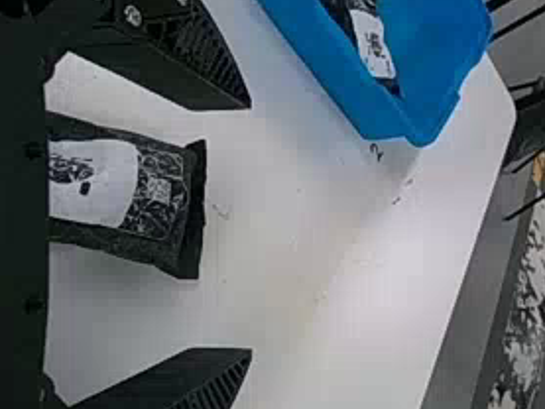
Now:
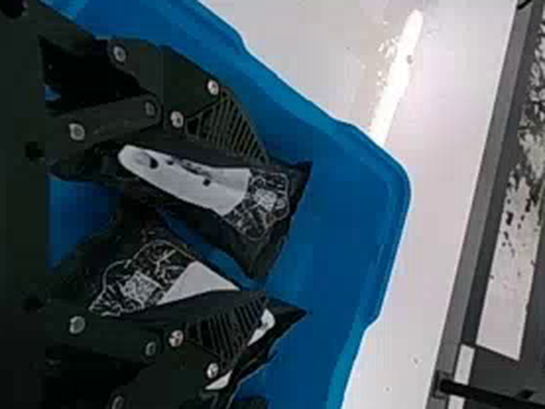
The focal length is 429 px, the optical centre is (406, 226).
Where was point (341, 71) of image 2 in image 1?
[206, 313]
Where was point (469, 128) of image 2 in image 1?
[401, 381]
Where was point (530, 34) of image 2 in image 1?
[517, 243]
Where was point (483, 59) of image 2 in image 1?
[430, 293]
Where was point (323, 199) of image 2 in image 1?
out of view
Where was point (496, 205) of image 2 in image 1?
out of view
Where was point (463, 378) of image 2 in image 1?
out of view
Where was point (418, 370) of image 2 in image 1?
out of view
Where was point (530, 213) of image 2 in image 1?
out of view
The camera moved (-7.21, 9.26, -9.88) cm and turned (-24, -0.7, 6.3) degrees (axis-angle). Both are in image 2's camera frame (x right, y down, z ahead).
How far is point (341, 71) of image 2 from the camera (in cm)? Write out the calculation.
Same point in image 1: (206, 313)
Lens distortion: small
With the camera's turn undone = (206, 313) rotated by (24, 0.7, -6.3) degrees = (214, 152)
Parallax in x = 214 − 341 = -127 px
Pixels from centre = 214 − 406 = -192 px
Depth = (focal length × move right − pixels from centre × move ahead) / parallax = (429 × (-7.21) − (-192) × (-9.88)) / (-127) = (-3093.09 − 1896.96) / (-127) = -4990.05 / (-127) = 39.3 cm
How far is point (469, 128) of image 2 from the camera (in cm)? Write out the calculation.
Same point in image 1: (401, 381)
Lens distortion: small
With the camera's turn undone = (401, 381) rotated by (24, 0.7, -6.3) degrees = (413, 195)
Parallax in y = 195 − 128 = 67 px
Pixels from centre = 195 − 226 = -31 px
Depth = (focal length × move down − pixels from centre × move ahead) / parallax = (429 × 9.26 − (-31) × (-9.88)) / 67 = (3972.54 − 306.28) / 67 = 3666.26 / 67 = 54.7 cm
